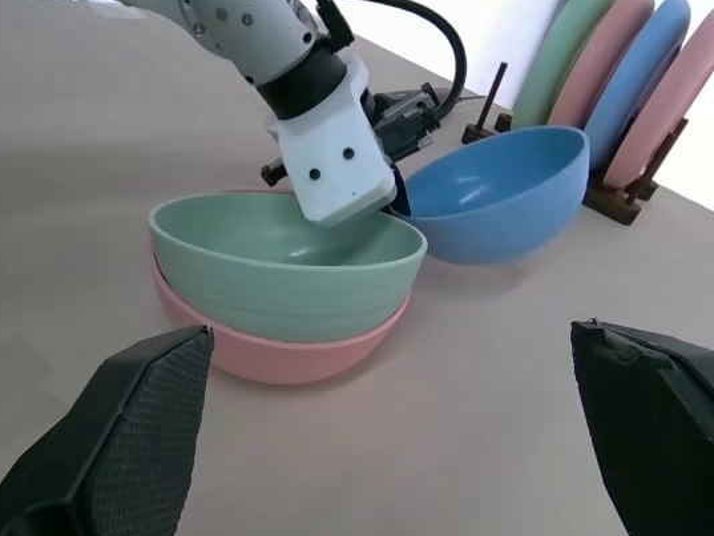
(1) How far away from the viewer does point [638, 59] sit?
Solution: Close to 49.6 cm.
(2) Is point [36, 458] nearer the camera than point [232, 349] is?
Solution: Yes.
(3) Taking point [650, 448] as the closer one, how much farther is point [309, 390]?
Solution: 19.2 cm more distance.
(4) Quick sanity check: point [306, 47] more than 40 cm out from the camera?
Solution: No.
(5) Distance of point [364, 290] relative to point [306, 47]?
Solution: Estimated: 13.4 cm.
